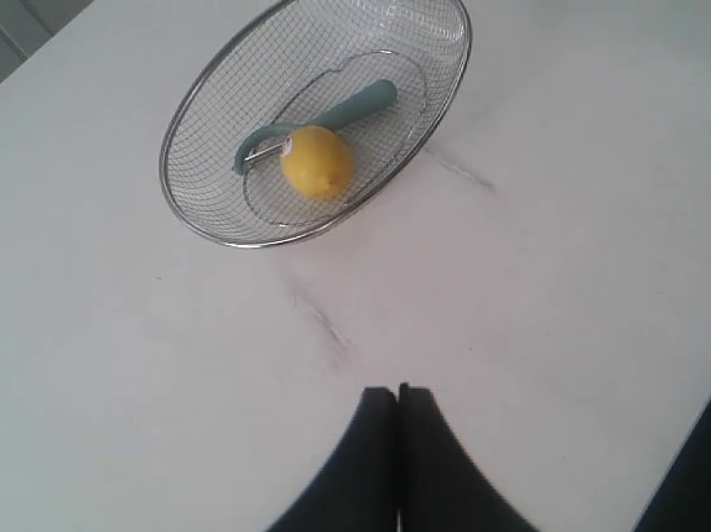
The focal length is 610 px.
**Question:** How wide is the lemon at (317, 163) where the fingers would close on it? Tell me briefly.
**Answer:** Just about 2.2 in.

